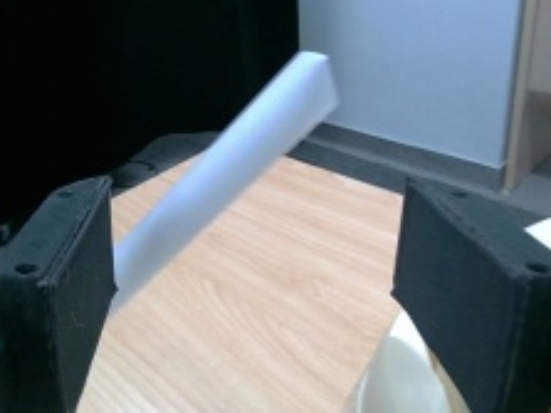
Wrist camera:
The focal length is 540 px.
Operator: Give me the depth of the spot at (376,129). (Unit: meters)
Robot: 1.861 meters
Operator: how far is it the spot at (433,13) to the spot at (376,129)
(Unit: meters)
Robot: 0.443 meters
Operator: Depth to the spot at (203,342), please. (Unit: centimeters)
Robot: 45.1 centimeters
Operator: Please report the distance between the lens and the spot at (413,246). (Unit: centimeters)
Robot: 10.6 centimeters
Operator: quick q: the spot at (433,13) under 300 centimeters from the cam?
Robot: Yep
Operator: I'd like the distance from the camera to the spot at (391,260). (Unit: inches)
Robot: 20.5 inches
